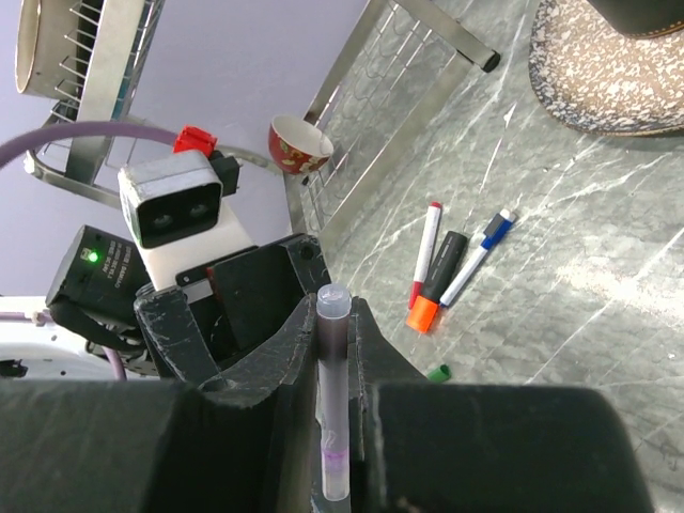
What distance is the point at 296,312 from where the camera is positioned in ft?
0.411

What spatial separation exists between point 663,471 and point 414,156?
414mm

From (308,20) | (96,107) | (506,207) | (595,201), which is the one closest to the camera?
(595,201)

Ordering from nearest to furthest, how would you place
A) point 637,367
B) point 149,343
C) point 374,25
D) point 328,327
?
point 328,327, point 149,343, point 637,367, point 374,25

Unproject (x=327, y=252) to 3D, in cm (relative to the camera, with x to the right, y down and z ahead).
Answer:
(-3.6, -0.2, 67.2)

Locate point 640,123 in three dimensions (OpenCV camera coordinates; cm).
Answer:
(20.1, -9.0, 28.7)

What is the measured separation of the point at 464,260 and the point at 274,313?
0.793ft

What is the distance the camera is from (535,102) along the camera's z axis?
0.398 meters

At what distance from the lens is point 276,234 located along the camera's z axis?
2.948ft

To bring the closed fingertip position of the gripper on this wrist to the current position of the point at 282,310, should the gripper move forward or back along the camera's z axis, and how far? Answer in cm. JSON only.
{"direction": "forward", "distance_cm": 8.5}

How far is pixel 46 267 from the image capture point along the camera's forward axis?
2.449ft

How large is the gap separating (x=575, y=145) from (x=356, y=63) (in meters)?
0.496

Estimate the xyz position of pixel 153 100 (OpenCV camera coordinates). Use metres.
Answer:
(-0.342, -0.266, 0.725)

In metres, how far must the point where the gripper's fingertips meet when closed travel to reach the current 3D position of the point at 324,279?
0.087

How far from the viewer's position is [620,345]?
10.67 inches

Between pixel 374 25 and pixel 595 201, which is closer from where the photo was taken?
pixel 595 201

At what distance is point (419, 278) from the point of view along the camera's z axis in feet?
1.478

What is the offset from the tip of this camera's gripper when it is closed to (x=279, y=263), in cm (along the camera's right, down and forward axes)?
(-3.4, -1.3, 8.6)

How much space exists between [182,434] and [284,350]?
0.064 metres

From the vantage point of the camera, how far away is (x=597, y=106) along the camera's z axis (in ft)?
1.069

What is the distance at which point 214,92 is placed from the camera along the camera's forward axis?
754mm

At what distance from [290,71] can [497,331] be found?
2.052 feet

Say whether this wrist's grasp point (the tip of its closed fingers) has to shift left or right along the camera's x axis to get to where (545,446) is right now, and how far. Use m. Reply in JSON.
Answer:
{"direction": "right", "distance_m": 0.020}

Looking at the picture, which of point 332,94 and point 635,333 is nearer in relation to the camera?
point 635,333

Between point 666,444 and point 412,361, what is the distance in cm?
22.8

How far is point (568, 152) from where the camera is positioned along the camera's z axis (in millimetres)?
351

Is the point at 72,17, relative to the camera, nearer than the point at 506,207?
No
